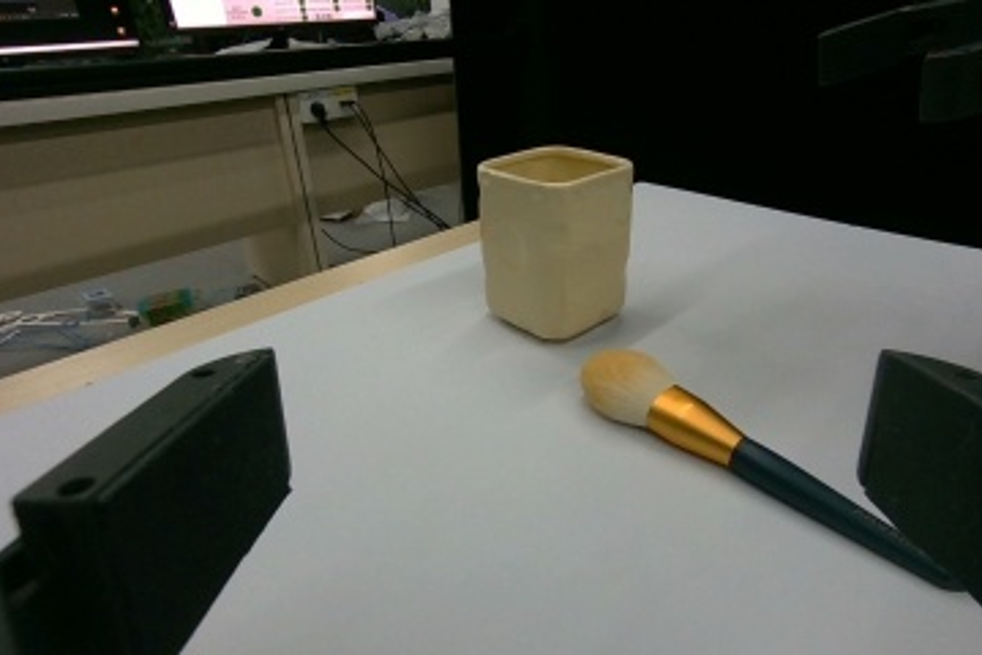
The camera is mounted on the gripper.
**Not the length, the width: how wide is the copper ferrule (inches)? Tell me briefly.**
The breadth of the copper ferrule is about 1.0 inches.

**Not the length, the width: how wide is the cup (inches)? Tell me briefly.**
The breadth of the cup is about 3.9 inches.

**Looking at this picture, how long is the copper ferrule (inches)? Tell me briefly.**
The object referred to as the copper ferrule is roughly 1.8 inches long.

